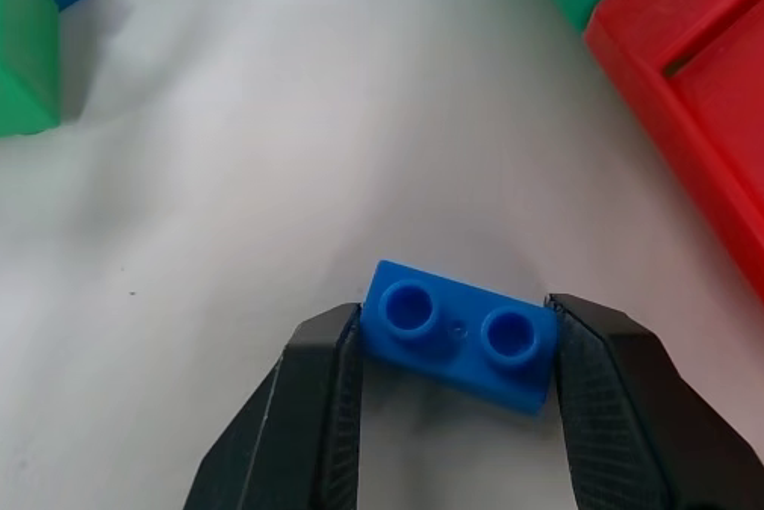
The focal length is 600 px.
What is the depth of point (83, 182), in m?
0.118
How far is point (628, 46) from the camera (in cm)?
8.8
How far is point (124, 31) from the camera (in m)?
0.128
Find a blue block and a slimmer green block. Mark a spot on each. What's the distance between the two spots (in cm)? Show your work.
Blue block: pixel (487, 342), depth ≈ 9.2 cm
Slimmer green block: pixel (3, 12), depth ≈ 10.2 cm
Gap across the image ≈ 9.9 cm
Depth gap = 10.2 - 9.2 = 1.0 cm
Straight-line distance = √(gap across the image² + depth gap²) = √(9.9² + 1.0²) = 10.0 cm
